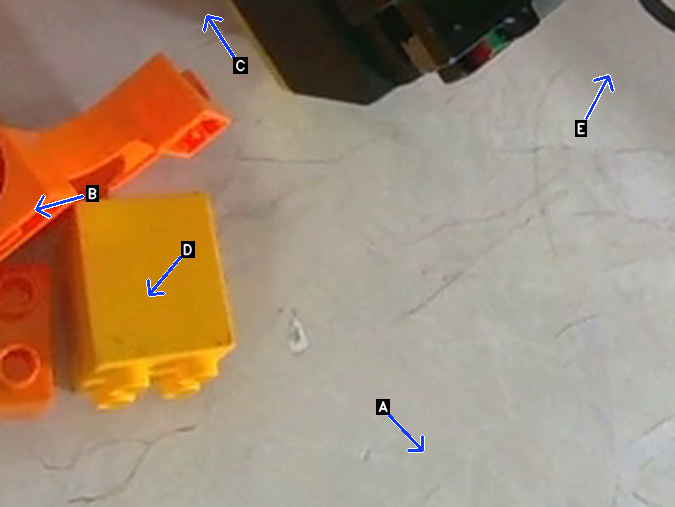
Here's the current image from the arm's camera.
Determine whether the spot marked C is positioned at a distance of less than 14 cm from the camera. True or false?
false
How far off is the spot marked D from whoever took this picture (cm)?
23 cm
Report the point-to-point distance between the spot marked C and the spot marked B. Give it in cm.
11 cm
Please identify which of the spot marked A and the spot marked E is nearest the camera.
the spot marked A
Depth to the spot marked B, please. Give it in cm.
20 cm
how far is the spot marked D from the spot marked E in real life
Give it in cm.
20 cm
